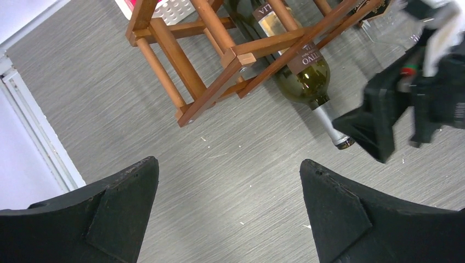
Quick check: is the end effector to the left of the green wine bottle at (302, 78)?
yes
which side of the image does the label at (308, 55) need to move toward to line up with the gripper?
left
